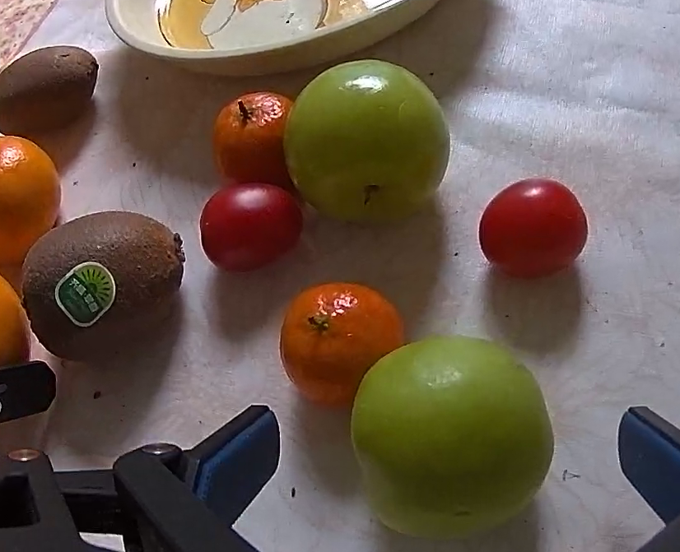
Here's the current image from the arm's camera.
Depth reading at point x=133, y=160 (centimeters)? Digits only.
26.2
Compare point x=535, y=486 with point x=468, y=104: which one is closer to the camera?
point x=535, y=486
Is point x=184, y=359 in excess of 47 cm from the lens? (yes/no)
No
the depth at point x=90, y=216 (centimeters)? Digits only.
20.6
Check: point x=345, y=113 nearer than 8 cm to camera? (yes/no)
No
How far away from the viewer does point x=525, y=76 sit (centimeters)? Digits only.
23.1
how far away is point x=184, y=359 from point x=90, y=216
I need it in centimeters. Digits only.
6.1
